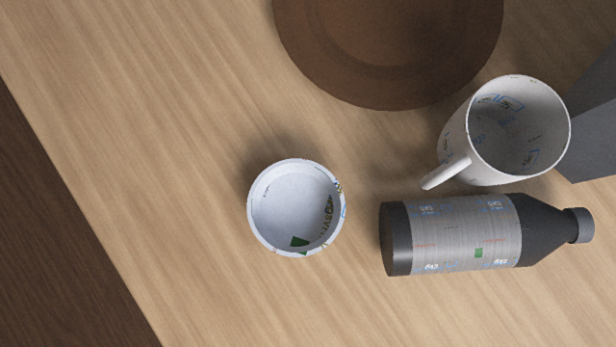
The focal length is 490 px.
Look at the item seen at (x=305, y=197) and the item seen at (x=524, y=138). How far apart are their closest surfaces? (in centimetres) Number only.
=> 6.3
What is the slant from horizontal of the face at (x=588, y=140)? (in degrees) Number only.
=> 90
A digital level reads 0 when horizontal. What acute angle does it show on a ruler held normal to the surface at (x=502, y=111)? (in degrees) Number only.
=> 5
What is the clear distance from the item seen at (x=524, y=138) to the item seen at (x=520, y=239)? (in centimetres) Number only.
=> 0.7
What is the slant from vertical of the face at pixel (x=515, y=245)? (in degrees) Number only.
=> 67
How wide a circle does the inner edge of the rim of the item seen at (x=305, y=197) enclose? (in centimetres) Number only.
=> 7.6
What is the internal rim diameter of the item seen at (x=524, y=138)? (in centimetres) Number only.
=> 7.4
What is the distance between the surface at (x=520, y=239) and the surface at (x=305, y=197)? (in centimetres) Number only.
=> 17.9
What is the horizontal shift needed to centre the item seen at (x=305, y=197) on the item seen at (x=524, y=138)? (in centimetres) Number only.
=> 17.0
